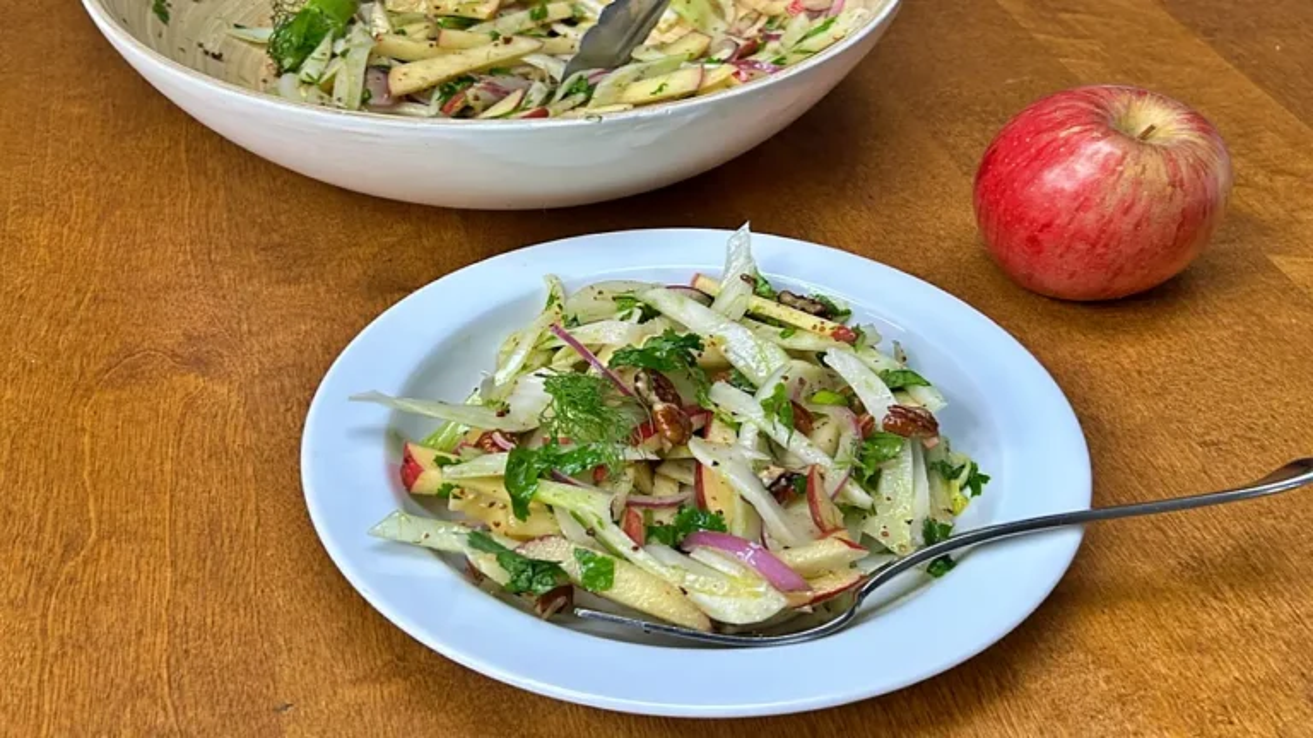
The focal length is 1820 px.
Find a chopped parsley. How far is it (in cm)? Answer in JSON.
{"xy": [546, 465], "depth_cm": 49.9}
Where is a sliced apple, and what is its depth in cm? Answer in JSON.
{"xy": [624, 585], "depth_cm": 47.9}
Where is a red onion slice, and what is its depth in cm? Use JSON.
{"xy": [751, 557], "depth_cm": 48.3}
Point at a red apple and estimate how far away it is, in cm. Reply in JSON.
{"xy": [1101, 192], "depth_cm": 59.5}
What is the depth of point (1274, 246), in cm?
66.4
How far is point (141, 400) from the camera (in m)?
0.571
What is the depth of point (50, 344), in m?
0.596
